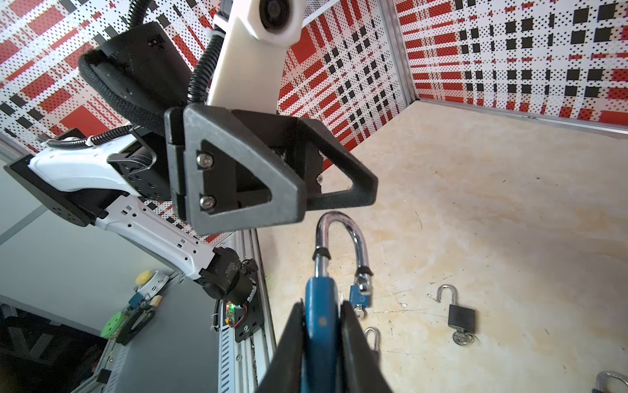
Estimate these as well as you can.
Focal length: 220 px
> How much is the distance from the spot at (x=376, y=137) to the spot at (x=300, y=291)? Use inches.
Approx. 20.7 inches
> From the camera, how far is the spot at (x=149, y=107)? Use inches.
Approx. 6.5 inches
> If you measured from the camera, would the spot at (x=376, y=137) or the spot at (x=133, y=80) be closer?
The spot at (x=133, y=80)
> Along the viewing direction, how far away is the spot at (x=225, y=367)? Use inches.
Approx. 17.8 inches
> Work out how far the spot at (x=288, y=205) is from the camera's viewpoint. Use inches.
Approx. 3.6 inches
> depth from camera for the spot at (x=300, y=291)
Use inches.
Approx. 19.3 inches
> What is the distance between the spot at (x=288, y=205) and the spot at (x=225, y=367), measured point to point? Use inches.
Approx. 20.6 inches
